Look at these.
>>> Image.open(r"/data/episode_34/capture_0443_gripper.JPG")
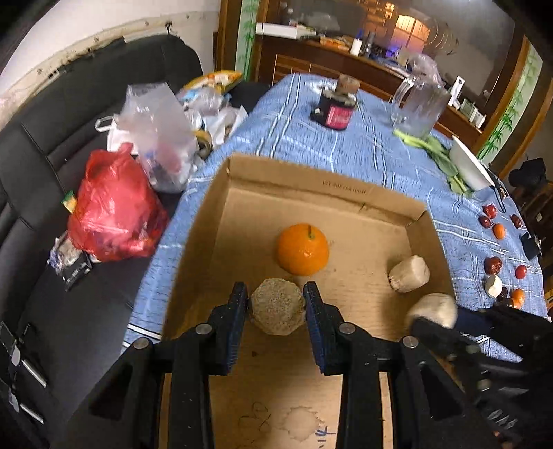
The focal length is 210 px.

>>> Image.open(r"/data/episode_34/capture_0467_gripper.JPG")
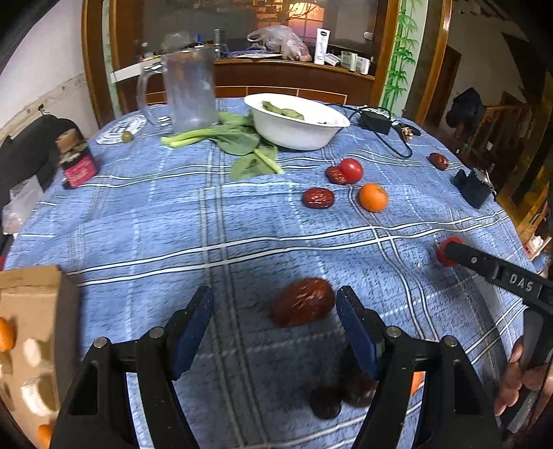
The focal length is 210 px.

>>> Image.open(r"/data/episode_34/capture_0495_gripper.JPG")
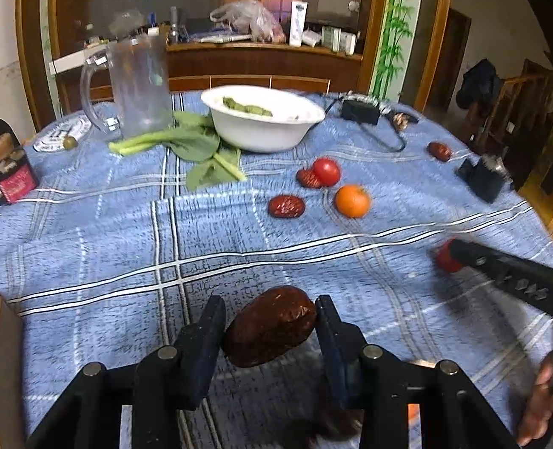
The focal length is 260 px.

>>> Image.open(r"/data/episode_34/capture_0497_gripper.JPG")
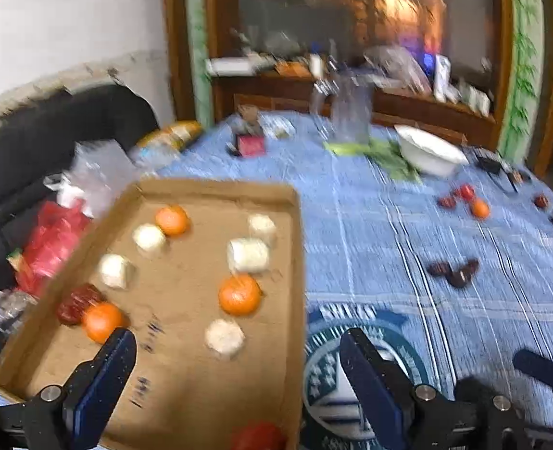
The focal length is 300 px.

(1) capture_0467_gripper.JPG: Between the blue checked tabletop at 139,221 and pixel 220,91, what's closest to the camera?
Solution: The blue checked tabletop at 139,221
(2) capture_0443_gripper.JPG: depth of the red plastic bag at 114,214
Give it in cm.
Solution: Approx. 37 cm
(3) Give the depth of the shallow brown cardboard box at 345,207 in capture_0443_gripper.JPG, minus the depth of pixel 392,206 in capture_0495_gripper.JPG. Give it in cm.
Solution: -7 cm
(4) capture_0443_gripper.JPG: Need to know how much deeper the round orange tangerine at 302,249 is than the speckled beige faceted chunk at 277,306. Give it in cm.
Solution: Approx. 3 cm
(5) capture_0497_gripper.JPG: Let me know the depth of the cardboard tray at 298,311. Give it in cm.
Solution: Approx. 21 cm
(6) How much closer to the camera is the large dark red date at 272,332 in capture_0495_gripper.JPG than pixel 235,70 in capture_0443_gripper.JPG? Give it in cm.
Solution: 96 cm
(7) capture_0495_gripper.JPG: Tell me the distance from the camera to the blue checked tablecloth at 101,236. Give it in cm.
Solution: Approx. 19 cm
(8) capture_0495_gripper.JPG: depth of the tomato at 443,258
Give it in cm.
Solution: Approx. 20 cm
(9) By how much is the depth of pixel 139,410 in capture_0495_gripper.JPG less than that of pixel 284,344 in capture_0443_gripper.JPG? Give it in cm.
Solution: 8 cm
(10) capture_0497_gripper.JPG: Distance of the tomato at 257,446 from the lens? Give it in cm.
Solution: Approx. 13 cm
